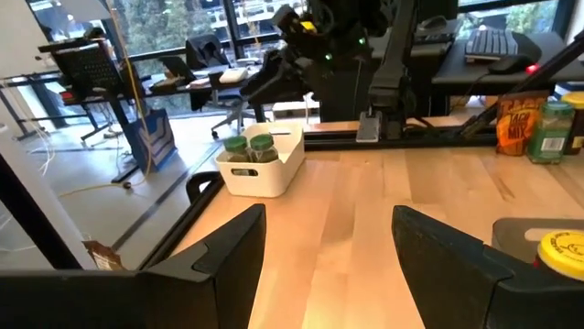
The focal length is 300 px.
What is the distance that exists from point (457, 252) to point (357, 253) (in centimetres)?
37.5

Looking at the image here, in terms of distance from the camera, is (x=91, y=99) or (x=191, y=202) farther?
(x=91, y=99)

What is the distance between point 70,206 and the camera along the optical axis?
97.71 inches

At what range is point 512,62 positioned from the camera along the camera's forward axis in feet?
2.620

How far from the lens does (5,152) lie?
121.2 centimetres

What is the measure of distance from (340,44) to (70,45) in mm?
2361

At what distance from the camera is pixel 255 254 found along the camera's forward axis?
0.296 ft

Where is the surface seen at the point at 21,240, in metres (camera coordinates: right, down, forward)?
(-1.899, 0.533, 2.070)

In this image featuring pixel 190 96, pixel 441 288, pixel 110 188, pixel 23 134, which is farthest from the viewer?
pixel 23 134

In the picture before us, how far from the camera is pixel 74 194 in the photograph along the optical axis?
265.3cm

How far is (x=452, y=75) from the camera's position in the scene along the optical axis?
866 millimetres

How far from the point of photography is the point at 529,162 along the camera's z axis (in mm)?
547

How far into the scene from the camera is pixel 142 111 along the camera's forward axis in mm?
2603

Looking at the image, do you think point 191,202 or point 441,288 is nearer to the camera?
point 441,288

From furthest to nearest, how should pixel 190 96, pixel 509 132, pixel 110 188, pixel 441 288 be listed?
pixel 190 96 > pixel 110 188 > pixel 509 132 > pixel 441 288

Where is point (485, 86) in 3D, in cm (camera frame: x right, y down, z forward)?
(53.4, -21.5, 80.8)

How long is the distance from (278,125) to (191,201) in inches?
10.06

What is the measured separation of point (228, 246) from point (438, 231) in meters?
0.057

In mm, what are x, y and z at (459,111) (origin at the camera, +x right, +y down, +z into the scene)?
(503, -160, 885)

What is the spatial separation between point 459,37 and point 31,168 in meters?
1.918

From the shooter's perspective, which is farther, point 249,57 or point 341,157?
point 249,57

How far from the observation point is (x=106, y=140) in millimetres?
3751

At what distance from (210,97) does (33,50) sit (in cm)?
230.4
